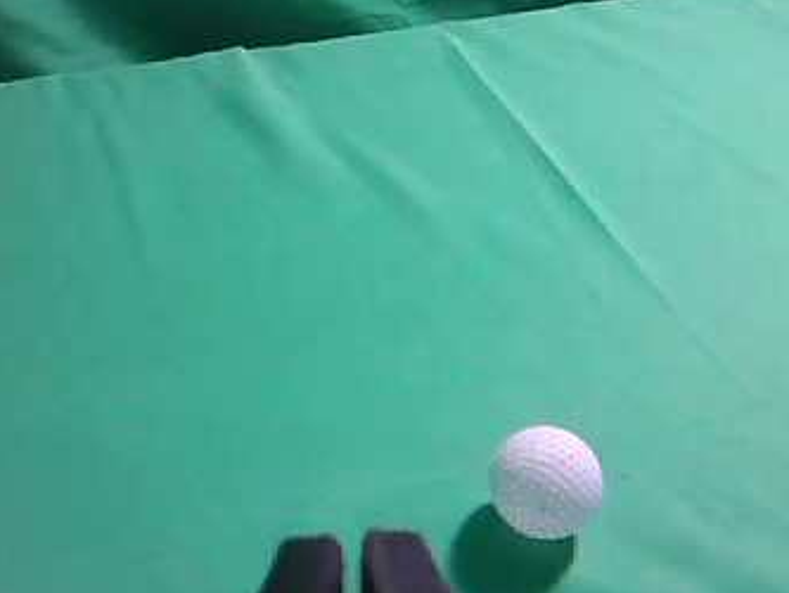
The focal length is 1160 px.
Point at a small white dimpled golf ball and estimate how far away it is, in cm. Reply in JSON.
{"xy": [543, 475], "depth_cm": 40.2}
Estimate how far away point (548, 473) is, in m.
0.402
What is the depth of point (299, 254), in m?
0.557
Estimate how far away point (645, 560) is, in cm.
41.9
